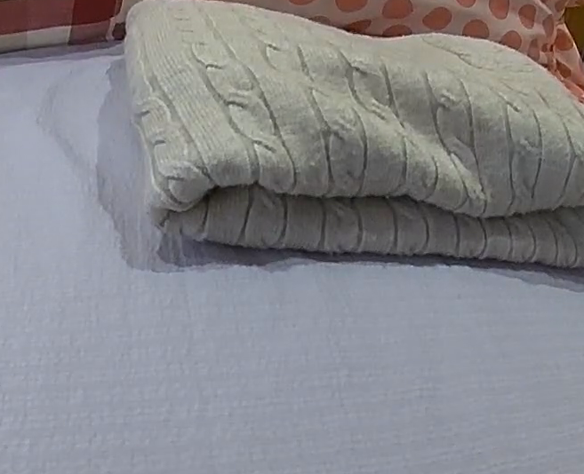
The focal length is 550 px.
sensor-to-spot at pixel (288,343) distance: 17.0cm
the spot at pixel (326,6) z-depth: 42.5cm
direct distance the spot at pixel (288,343)–the spot at pixel (326,6): 34.2cm
the spot at pixel (189,5) → the spot at pixel (490,255) length: 17.9cm
the spot at pixel (490,255) distance to camera: 22.5cm
nearest pick (the spot at pixel (165,397), the spot at pixel (189,5)): the spot at pixel (165,397)
further back: the spot at pixel (188,389) or the spot at pixel (24,127): the spot at pixel (24,127)
3D dist the spot at pixel (188,389) to the spot at pixel (24,127): 18.4cm
